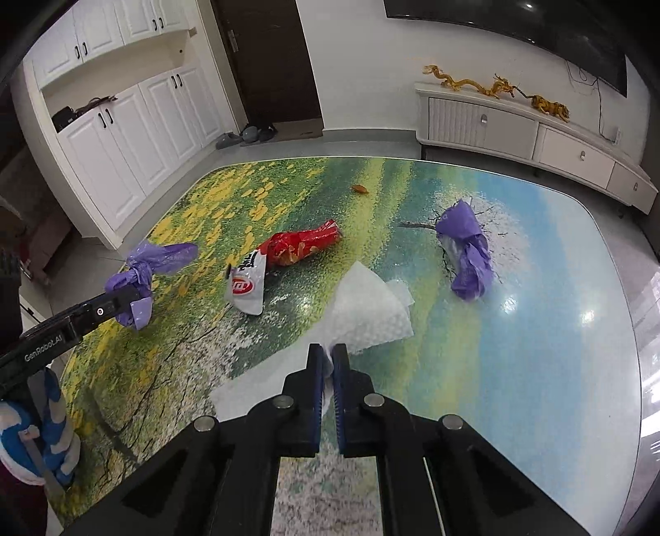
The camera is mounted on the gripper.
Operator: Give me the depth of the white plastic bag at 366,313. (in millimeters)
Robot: approximately 128 millimetres
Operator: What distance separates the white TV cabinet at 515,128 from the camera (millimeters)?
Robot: approximately 767 millimetres
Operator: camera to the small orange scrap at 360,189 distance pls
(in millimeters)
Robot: approximately 240 millimetres
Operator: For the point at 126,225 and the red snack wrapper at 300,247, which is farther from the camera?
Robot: the point at 126,225
